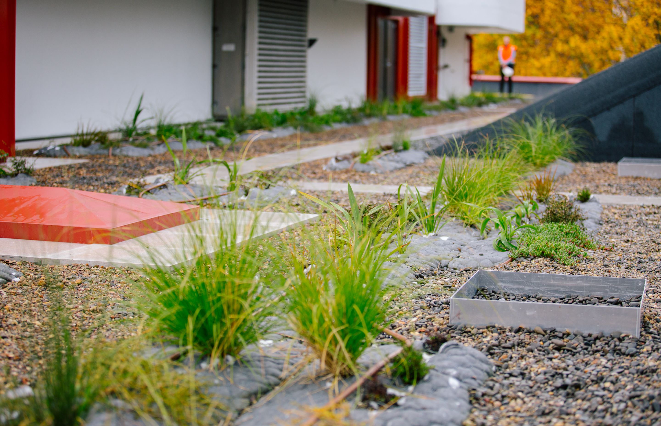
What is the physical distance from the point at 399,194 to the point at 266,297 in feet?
6.21

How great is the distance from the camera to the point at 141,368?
6.59 ft

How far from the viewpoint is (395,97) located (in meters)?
16.6

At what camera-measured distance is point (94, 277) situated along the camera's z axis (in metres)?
3.43

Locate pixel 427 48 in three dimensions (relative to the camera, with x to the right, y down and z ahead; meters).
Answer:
(2.66, -4.53, 18.28)

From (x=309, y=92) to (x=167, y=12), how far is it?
3.51 metres

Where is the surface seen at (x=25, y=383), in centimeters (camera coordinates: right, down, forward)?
(-103, 57, 224)

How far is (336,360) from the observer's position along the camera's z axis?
90.0 inches

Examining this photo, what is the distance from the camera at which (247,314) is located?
2297 millimetres

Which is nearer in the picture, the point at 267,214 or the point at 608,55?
the point at 267,214

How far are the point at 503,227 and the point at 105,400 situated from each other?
272 centimetres

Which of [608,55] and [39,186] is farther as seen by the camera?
[608,55]

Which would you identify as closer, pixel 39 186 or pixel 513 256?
pixel 513 256

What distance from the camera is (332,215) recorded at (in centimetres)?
470

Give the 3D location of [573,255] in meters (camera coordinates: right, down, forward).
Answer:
(1.46, 0.26, 4.00)

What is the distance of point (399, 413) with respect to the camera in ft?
6.79

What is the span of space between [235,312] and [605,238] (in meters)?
3.12

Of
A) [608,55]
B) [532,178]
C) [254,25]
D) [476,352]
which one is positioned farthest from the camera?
[608,55]

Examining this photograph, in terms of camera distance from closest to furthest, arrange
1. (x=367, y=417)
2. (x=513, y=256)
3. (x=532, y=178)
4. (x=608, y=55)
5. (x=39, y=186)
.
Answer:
(x=367, y=417) → (x=513, y=256) → (x=39, y=186) → (x=532, y=178) → (x=608, y=55)

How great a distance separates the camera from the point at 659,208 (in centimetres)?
558

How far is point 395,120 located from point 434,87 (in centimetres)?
565

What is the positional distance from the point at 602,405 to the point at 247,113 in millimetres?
9355

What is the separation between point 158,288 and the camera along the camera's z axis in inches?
107
